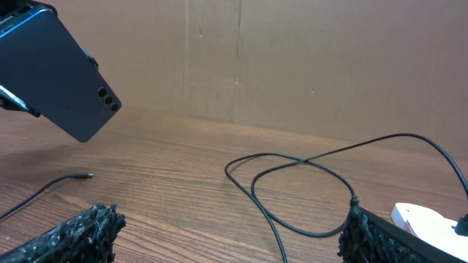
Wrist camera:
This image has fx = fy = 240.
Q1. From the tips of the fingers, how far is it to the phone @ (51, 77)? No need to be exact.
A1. It's 25 centimeters.

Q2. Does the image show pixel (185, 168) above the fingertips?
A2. Yes.

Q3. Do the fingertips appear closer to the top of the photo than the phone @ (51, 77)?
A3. No.

